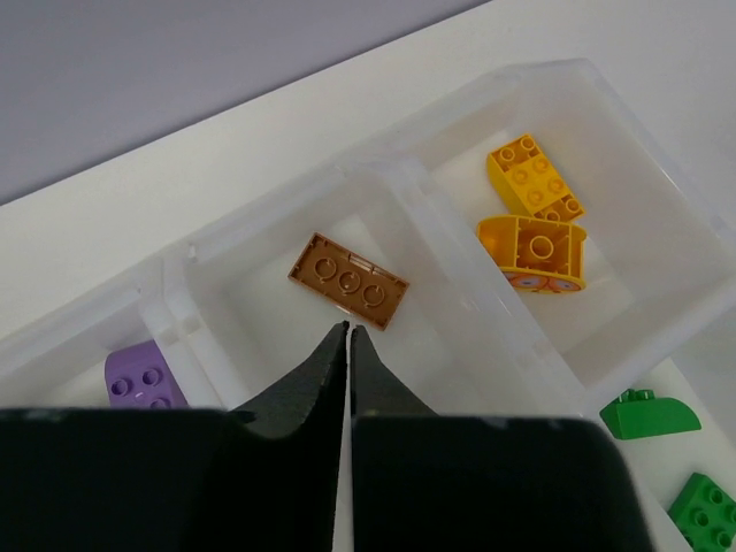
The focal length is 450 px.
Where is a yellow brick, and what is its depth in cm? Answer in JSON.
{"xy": [524, 178], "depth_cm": 27.7}
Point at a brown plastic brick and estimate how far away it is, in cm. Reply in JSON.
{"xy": [328, 269], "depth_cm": 26.7}
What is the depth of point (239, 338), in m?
0.259
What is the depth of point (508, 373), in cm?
20.2
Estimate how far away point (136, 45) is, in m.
0.249
